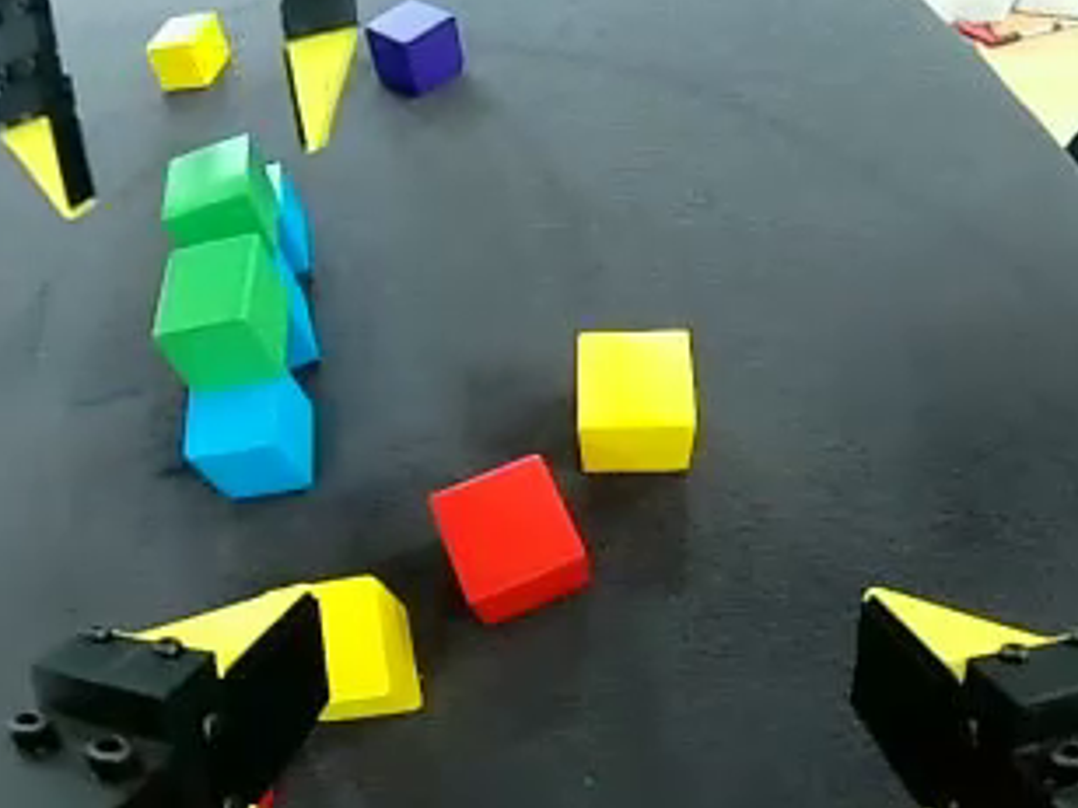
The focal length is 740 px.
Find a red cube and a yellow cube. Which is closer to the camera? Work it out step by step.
Red cube: pixel (502, 522), depth ≈ 17.3 cm
Yellow cube: pixel (635, 376), depth ≈ 19.4 cm
Depths: 17.3 < 19.4
Answer: red cube
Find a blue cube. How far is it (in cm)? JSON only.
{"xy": [246, 438], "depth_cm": 18.6}
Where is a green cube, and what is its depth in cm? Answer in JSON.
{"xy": [222, 306], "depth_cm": 17.6}
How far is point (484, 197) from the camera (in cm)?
27.7
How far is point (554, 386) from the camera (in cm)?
22.8
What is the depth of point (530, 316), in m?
0.243
